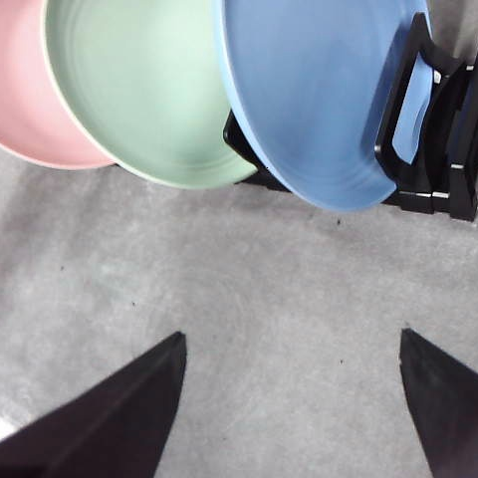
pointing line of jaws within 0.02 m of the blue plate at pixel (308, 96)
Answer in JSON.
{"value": false}

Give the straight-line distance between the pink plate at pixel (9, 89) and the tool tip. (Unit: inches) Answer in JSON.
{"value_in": 16.4}

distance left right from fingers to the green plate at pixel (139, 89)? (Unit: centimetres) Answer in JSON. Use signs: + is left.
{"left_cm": 11.7}

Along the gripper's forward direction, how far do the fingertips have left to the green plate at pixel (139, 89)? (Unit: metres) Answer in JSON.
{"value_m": 0.262}

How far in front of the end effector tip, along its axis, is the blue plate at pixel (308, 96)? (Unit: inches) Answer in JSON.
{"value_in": 7.3}

